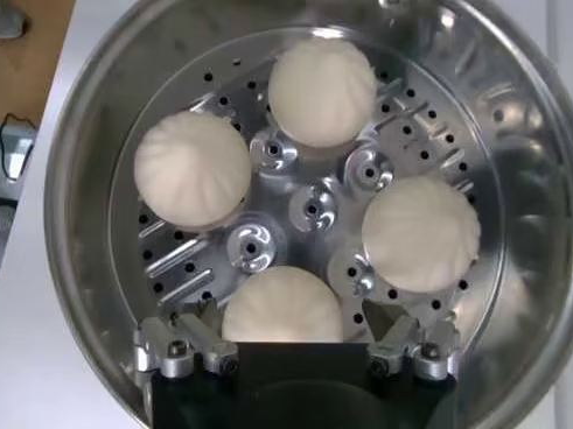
Prompt: For this photo, is the point at (280, 396) or the point at (33, 188) closer to the camera? Use a full sentence.
Response: Depth-wise, of the point at (280, 396) and the point at (33, 188), the nearer is the point at (280, 396).

Prompt: Depth to the point at (418, 220), please. Use a full sentence.
Response: The point at (418, 220) lies at roughly 24 cm from the camera.

Prompt: What's the camera depth reading for the point at (84, 218)? Use a full sentence.
Response: Seen from the camera, the point at (84, 218) lies at a depth of 22 cm.

